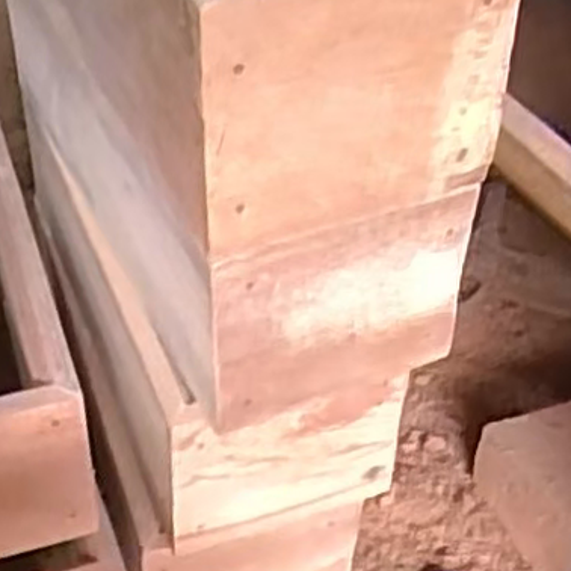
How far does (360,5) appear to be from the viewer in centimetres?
39.9

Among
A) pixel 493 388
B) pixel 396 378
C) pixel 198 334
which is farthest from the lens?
pixel 493 388

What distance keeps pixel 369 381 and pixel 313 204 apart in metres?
0.152

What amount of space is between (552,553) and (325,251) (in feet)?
1.166

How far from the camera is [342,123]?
43.7 cm

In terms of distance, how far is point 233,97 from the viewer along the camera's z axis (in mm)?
409

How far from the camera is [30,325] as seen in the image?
589 mm

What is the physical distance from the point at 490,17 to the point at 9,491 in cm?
37.6

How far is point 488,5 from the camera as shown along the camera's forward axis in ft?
1.377

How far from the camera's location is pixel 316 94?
42.2cm

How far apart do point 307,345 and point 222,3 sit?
204mm

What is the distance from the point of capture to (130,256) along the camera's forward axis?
614mm

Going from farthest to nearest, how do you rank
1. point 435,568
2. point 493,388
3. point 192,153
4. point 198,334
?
point 493,388 → point 435,568 → point 198,334 → point 192,153

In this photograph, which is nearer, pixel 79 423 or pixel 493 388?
pixel 79 423

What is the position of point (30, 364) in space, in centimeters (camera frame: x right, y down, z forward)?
(-14.6, 4.6, 57.4)

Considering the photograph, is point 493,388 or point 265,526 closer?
point 265,526

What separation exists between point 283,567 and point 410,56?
403mm

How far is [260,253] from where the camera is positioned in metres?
0.469

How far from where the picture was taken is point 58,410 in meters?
0.552

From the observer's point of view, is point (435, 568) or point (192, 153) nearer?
point (192, 153)

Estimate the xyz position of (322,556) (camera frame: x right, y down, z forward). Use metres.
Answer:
(0.025, 0.189, 0.710)

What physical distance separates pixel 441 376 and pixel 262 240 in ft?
1.535

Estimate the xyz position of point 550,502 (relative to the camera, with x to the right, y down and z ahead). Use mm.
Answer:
(183, 150, 719)
